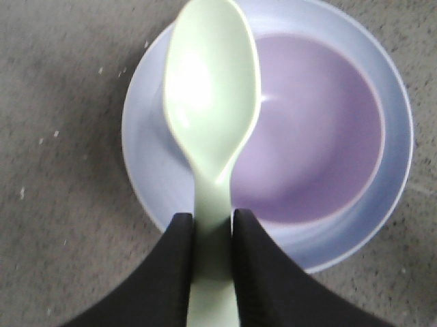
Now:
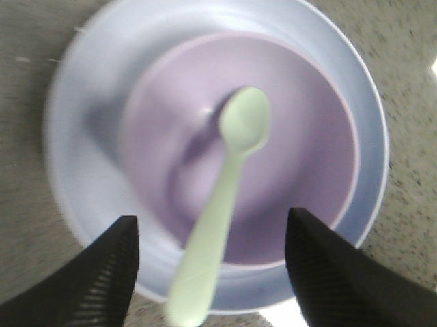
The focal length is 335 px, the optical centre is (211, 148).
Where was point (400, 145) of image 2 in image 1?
[425, 127]
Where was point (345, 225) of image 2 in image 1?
[378, 194]
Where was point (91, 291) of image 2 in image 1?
on the gripper
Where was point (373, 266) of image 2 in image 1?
on the gripper
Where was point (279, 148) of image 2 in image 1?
[315, 131]
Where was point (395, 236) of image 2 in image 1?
[426, 208]
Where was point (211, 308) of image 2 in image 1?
hidden
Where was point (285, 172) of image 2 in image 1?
[322, 150]
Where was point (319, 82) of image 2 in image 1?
[347, 70]
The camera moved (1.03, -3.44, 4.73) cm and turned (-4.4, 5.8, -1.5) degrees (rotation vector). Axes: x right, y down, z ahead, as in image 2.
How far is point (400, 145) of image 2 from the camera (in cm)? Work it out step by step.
Match in image 1: (425, 127)
Lens distortion: small
With the camera's turn undone = (425, 127) rotated by (4.4, -5.8, 1.5) degrees = (382, 108)
Shift in y = 108 - 145 = -37 px
Pixels from centre = 108 - 148 = -40 px
Depth = (focal length * move down - pixels from centre * move ahead) / shift = (335 * (-3.44) - (-40) * 4.73) / (-37) = (-1152.4 - (-189.2)) / (-37) = -963.2 / (-37) = 26.0 cm
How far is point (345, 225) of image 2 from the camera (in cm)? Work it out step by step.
Match in image 1: (378, 194)
Lens distortion: small
With the camera's turn undone = (378, 194) rotated by (4.4, -5.8, 1.5) degrees = (336, 170)
Shift in y = 170 - 225 = -55 px
Pixels from centre = 170 - 148 = 22 px
Depth = (focal length * move down - pixels from centre * move ahead) / shift = (335 * (-3.44) - 22 * 4.73) / (-55) = (-1152.4 - 104.06) / (-55) = -1256.46 / (-55) = 22.8 cm
